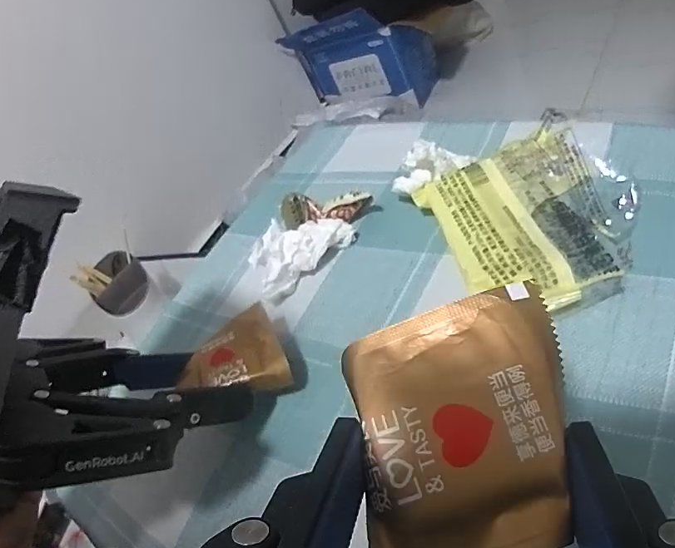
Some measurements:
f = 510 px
distance from the surface at (383,130) to the surface at (108,211) - 769 millimetres
distance from the surface at (361,161) to the surface at (265,61) - 992 millimetres
distance from the surface at (637,130) to the surface at (622,283) - 128 millimetres
the surface at (637,130) camera range - 273 millimetres
the surface at (265,61) rearward offset from the surface at (622,283) - 1030 millimetres
viewer distance to the surface at (361,161) - 387 millimetres
